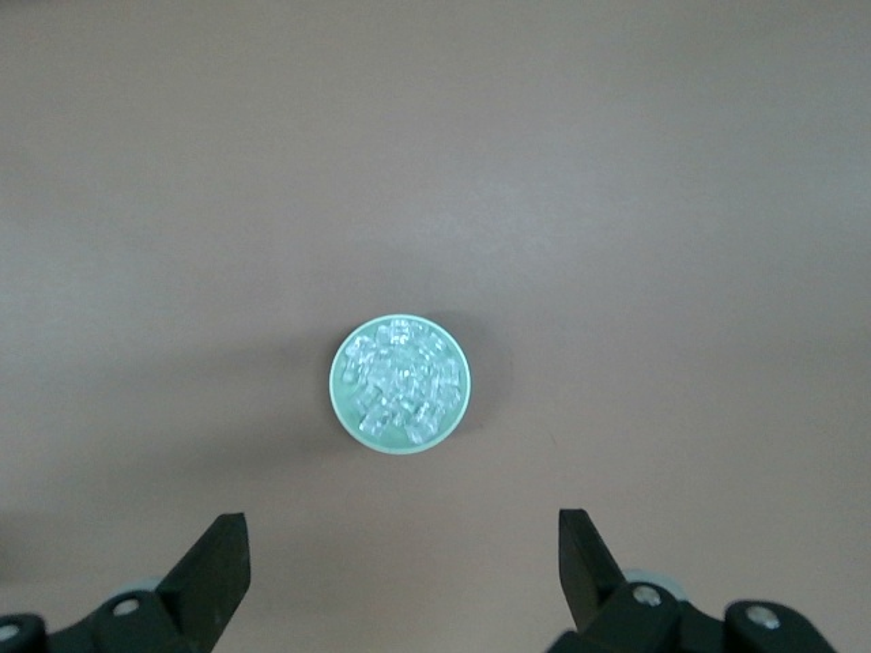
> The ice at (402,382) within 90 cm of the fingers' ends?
yes
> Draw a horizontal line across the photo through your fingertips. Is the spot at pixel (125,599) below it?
yes
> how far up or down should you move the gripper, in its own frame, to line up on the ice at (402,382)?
3.7 cm down
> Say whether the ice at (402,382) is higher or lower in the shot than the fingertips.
higher
